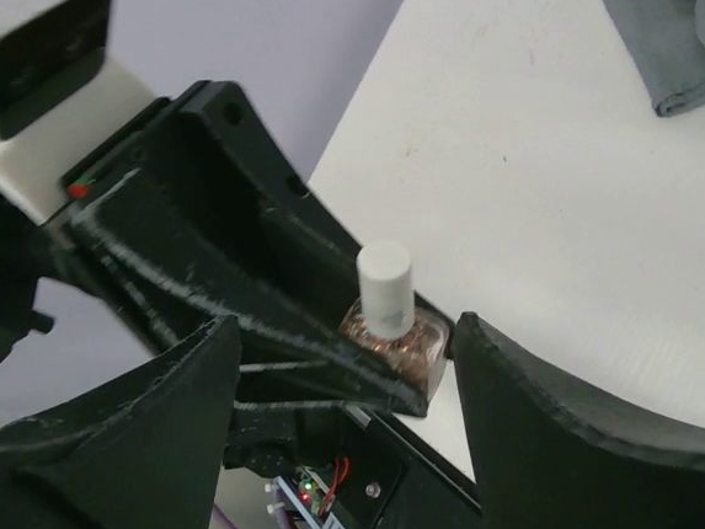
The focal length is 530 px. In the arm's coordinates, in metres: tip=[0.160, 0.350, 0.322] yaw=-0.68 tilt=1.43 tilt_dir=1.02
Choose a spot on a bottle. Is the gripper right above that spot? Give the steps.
Bottle: pixel (385, 325)
Going straight down, the gripper lands at: (410, 350)
Error right in the image ≈ 0.000 m
Error up in the image ≈ 0.005 m
Image right, in the arm's axes = (cos(yaw), sin(yaw)) = (cos(-0.68), sin(-0.68)) = (0.778, -0.629)
Image up, in the arm's axes = (-sin(yaw), cos(yaw)) = (0.629, 0.778)
Move = error right · image right + error up · image up = 0.000 · (0.778, -0.629) + 0.005 · (0.629, 0.778) = (0.003, 0.004) m
New position = tip + move = (0.160, 0.350) + (0.003, 0.004) = (0.163, 0.354) m
Length of the move = √(0.003² + 0.004²) = 0.005 m
Lined up (within 0.02 m)? 0.005 < 0.02, so yes
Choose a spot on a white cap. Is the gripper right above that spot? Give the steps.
White cap: pixel (383, 261)
Going straight down, the gripper lands at: (410, 350)
Error right in the image ≈ 0.014 m, after correcting for the viewing angle (in raw pixels, the point is left of the landing spot)
Error up in the image ≈ 0.015 m
Image right, in the arm's axes = (cos(yaw), sin(yaw)) = (cos(-0.68), sin(-0.68)) = (0.778, -0.629)
Image up, in the arm's axes = (-sin(yaw), cos(yaw)) = (0.629, 0.778)
Move = error right · image right + error up · image up = 0.014 · (0.778, -0.629) + 0.015 · (0.629, 0.778) = (0.020, 0.003) m
New position = tip + move = (0.160, 0.350) + (0.020, 0.003) = (0.180, 0.353) m
Length of the move = √(0.020² + 0.003²) = 0.02022 m
Lined up (within 0.02 m)? 0.02022 ≥ 0.02, so no
